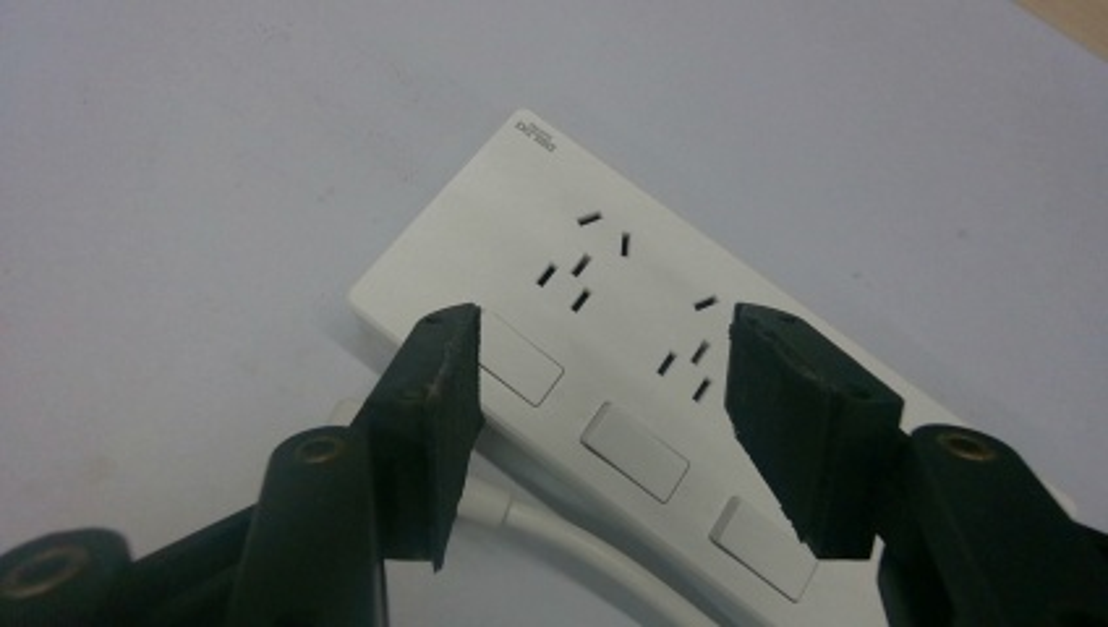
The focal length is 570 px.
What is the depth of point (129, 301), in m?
0.176
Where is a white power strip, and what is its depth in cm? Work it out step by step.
Position in the image: (604, 291)
Opposite edges: (579, 511), (752, 269)
Apparent span = sqrt((752 - 579)^2 + (511 - 269)^2) = 297 px
Real span ≈ 9.0 cm
Depth = focal length * real span / apparent span = 570 * 9.0 / 297 = 17.3 cm
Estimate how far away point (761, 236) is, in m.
0.208
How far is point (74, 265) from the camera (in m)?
0.177
